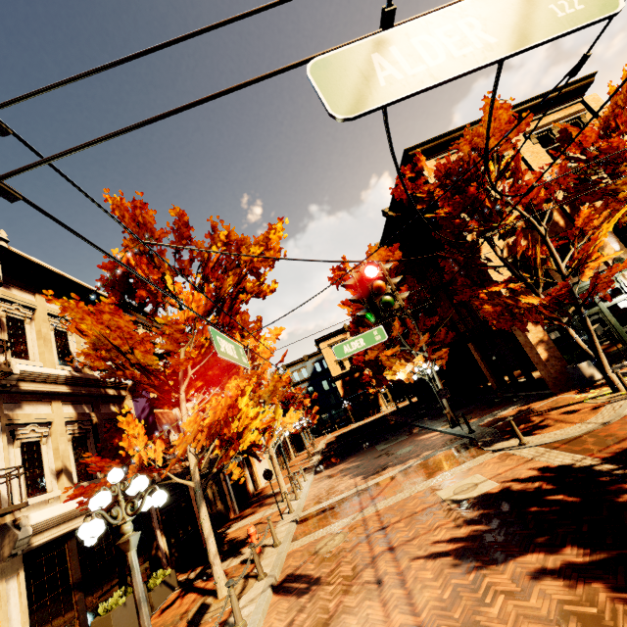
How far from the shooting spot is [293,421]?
16.7 meters

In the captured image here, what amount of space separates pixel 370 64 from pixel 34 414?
1128cm

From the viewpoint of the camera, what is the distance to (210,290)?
384 inches

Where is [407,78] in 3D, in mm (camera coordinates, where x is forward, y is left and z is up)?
(1664, -497, 1245)

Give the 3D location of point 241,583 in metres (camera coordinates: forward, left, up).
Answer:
(8.42, 1.93, -7.25)

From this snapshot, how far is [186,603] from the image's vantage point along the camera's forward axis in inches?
346

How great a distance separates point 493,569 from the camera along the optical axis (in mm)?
5102

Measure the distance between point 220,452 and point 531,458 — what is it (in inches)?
360

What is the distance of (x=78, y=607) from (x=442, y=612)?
877cm

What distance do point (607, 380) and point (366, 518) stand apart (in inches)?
362

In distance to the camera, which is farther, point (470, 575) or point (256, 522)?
point (256, 522)

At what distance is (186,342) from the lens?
324 inches

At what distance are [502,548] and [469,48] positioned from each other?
7191 millimetres

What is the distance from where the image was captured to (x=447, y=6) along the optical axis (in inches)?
72.1

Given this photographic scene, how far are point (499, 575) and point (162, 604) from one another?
9997 millimetres

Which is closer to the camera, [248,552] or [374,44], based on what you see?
[374,44]

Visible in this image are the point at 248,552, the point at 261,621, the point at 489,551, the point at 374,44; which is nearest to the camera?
the point at 374,44

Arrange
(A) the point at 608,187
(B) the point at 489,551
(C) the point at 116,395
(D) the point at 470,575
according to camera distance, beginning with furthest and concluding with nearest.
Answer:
(A) the point at 608,187, (C) the point at 116,395, (B) the point at 489,551, (D) the point at 470,575

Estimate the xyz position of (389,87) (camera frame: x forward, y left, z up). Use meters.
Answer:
(1.66, -0.40, 1.19)

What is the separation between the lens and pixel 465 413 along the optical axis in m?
18.1

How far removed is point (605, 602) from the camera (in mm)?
3750

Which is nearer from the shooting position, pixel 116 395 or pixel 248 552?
pixel 248 552

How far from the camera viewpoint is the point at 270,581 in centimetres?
778
